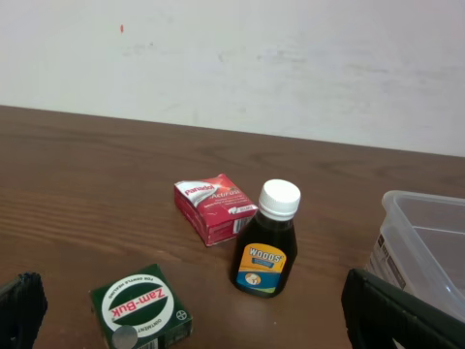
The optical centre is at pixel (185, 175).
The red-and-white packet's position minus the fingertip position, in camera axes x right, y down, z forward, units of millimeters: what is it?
(33, -1, 253)
